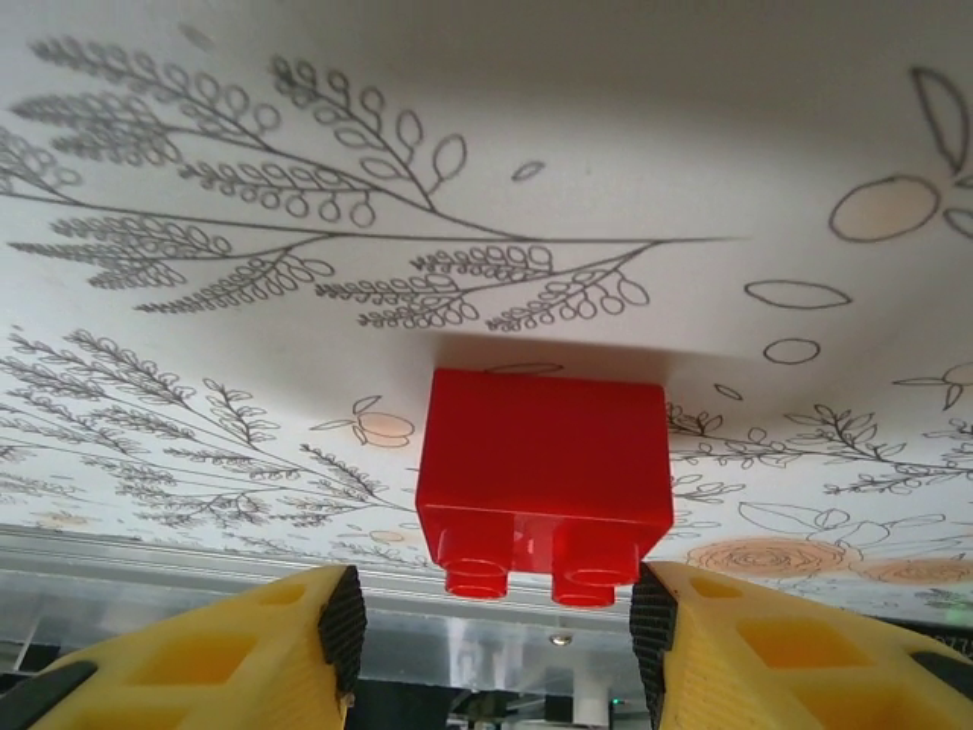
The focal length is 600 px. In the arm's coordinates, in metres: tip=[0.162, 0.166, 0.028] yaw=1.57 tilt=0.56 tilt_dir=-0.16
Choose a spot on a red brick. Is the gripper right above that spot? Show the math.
Red brick: pixel (545, 464)
Going straight down, the gripper lands at: (508, 457)
Gap right in the image ~ 0.005 m
Gap up in the image ~ 0.027 m
Image right, in the arm's axes = (cos(yaw), sin(yaw)) = (cos(1.57), sin(1.57)) = (0.001, 1.000)
Image up, in the arm's axes = (-sin(yaw), cos(yaw)) = (-1.000, 0.001)
Move = gap right * image right + gap up * image up = 0.005 * (0.001, 1.000) + 0.027 * (-1.000, 0.001) = (-0.027, 0.005) m
Goal = tip + move = (0.162, 0.166) + (-0.027, 0.005) = (0.135, 0.171) m
Length of the move = sqrt((-0.027)**2 + 0.005**2) = 0.027 m
Lined up (within 0.02 m)? 0.027 >= 0.02, so no
